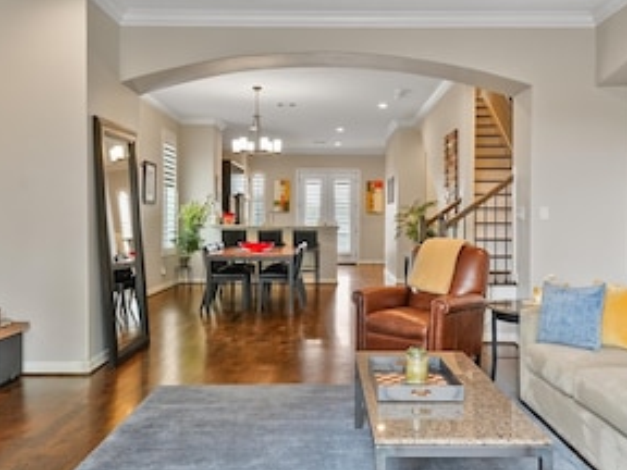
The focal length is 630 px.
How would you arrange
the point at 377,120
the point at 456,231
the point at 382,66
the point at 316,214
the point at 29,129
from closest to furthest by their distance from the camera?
the point at 29,129 → the point at 382,66 → the point at 456,231 → the point at 377,120 → the point at 316,214

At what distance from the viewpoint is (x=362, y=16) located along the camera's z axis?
517cm

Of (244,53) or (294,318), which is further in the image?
(294,318)

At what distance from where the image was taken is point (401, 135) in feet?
39.4

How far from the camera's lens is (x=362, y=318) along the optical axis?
192 inches

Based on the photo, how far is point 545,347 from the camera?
146 inches

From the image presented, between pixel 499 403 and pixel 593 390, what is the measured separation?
2.24ft

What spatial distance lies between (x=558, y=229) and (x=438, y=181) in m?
4.94

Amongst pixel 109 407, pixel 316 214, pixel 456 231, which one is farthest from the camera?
pixel 316 214

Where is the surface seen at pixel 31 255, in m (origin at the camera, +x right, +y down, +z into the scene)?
(-2.10, 0.15, 4.75)

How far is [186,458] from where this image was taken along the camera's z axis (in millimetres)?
3132

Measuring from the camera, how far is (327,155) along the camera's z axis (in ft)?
47.8

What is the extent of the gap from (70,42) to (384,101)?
563 cm

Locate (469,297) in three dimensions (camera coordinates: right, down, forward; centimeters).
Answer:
(118, 46, 477)

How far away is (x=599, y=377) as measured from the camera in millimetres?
3032

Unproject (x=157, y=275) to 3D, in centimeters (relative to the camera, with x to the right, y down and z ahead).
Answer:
(-232, 58, 950)

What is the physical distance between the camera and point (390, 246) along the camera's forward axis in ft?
40.6

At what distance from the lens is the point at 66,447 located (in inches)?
132

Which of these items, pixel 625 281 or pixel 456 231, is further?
pixel 456 231

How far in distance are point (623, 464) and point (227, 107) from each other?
325 inches

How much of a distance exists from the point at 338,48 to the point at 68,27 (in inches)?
82.8

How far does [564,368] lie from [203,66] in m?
3.77

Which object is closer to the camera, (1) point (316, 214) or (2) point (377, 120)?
(2) point (377, 120)
